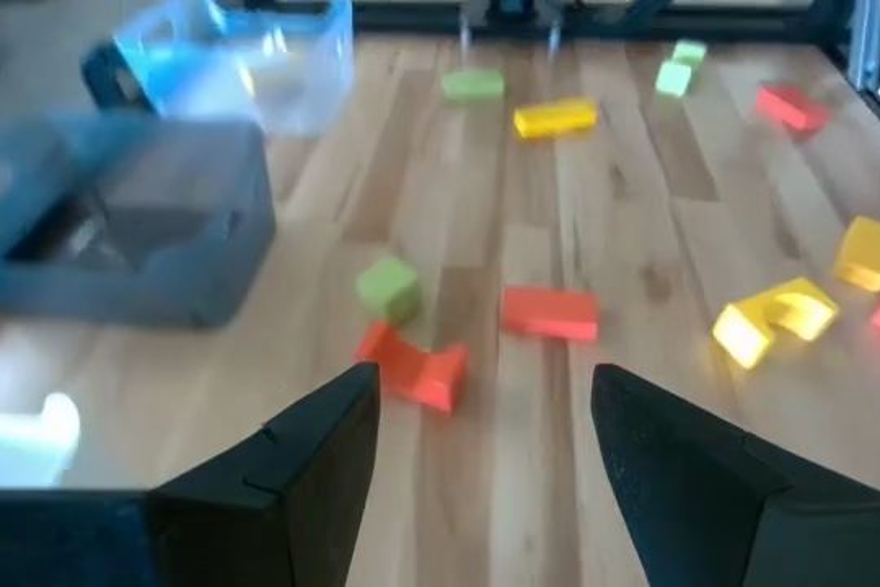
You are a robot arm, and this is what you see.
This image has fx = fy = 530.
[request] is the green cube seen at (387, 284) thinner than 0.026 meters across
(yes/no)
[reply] No.
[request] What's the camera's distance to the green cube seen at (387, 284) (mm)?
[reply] 341 millimeters.
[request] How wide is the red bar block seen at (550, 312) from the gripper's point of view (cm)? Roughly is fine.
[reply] 3 centimeters.
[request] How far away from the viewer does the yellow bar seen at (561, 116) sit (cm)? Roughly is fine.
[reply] 50 centimeters.
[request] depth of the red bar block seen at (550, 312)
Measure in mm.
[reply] 339 millimeters.
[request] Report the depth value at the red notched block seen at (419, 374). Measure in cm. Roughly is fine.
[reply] 31 centimeters.
